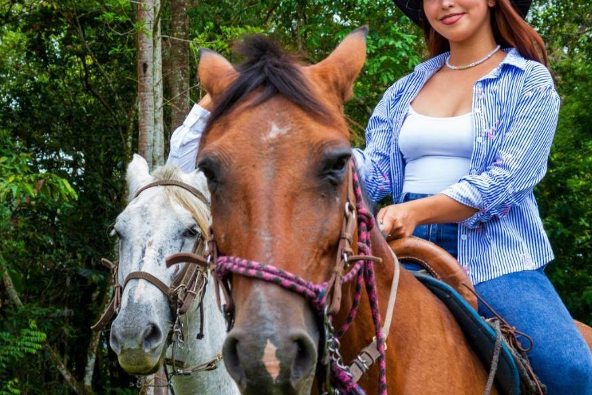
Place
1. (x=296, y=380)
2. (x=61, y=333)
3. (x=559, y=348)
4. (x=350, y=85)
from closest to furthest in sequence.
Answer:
(x=296, y=380) → (x=350, y=85) → (x=559, y=348) → (x=61, y=333)

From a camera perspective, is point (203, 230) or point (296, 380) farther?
point (203, 230)

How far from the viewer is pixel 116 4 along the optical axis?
1200 centimetres

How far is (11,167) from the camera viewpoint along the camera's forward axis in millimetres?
8658

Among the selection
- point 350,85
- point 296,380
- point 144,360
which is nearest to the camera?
point 296,380

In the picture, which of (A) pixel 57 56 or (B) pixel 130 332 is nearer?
(B) pixel 130 332

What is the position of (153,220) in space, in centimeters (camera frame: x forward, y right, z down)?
(377, -70, 11)

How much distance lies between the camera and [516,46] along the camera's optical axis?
114 inches

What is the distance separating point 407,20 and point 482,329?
9.73m

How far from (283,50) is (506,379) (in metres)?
1.25

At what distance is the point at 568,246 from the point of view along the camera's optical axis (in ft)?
48.1

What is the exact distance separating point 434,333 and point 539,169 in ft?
2.43

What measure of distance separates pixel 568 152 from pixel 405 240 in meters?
13.6

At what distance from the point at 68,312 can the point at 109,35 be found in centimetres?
486

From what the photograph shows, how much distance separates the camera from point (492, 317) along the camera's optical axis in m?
2.52

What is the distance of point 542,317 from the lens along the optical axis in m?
2.54

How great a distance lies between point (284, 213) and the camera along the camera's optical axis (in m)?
1.62

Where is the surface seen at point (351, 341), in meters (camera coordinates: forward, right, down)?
(1.94, 0.14, 0.36)

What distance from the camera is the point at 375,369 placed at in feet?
6.48

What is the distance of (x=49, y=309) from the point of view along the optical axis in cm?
1232

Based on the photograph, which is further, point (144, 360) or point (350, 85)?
point (144, 360)

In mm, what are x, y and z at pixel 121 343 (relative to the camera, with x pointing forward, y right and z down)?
(3418, -768, 642)

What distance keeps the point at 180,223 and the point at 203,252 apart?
0.60 ft
